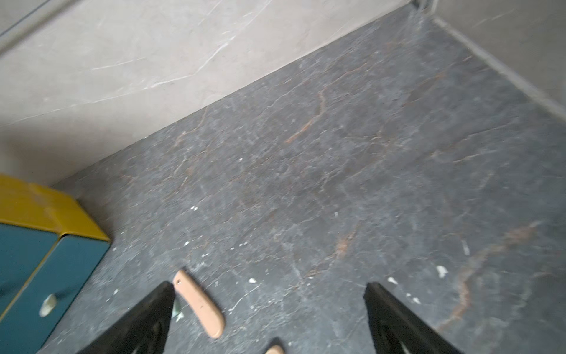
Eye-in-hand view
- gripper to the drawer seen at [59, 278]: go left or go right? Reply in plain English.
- Measured against the claw, the drawer seen at [59, 278] lies left.
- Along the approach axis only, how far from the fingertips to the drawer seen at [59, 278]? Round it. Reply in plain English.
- The drawer seen at [59, 278] lies ahead of the gripper tips, along the gripper axis, by 14 centimetres.
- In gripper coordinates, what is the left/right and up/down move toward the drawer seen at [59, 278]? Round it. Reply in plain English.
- The sideways and vertical offset from the gripper's axis to the drawer seen at [59, 278] is 32 centimetres to the left and 17 centimetres down.
